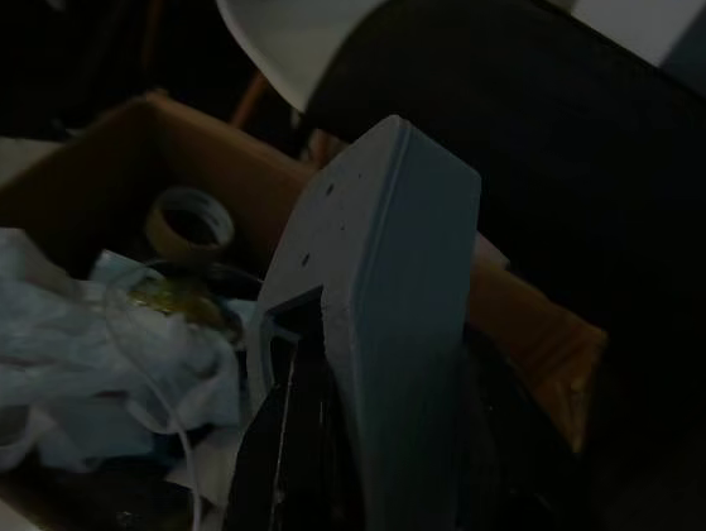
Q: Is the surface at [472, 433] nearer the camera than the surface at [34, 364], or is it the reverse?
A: That would be the surface at [472, 433].
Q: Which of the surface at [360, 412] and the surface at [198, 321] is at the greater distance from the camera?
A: The surface at [198, 321] is the more distant one.
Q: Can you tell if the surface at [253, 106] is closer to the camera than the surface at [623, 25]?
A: No.
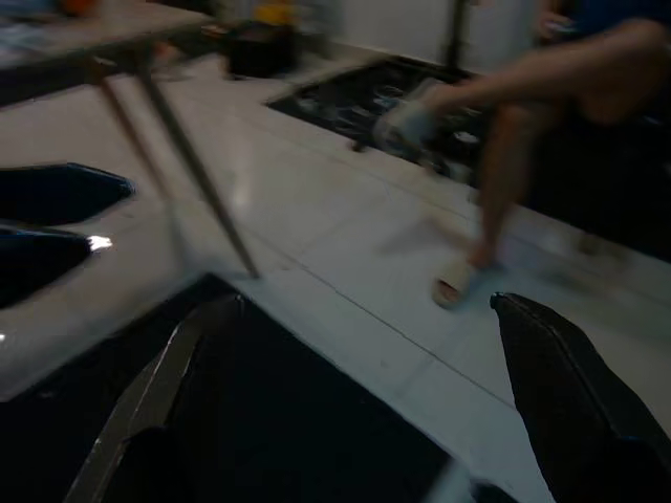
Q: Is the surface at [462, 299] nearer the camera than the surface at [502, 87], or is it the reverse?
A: That would be the surface at [502, 87].
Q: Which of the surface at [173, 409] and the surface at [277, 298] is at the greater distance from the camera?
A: The surface at [277, 298] is the more distant one.
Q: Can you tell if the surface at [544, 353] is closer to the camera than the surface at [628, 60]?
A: Yes.
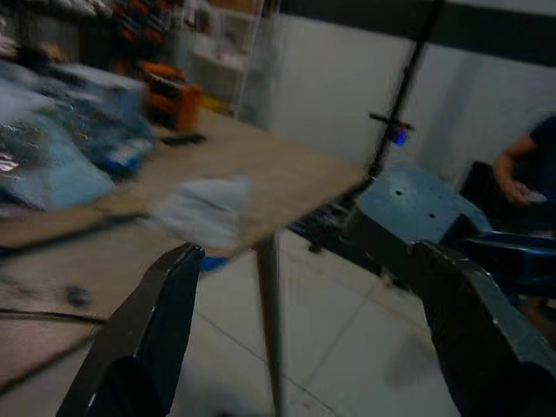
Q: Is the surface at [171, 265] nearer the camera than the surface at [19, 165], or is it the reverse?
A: That would be the surface at [171, 265].
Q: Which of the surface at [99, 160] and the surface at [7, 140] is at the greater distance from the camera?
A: The surface at [99, 160] is the more distant one.
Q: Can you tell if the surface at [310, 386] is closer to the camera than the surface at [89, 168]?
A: No.
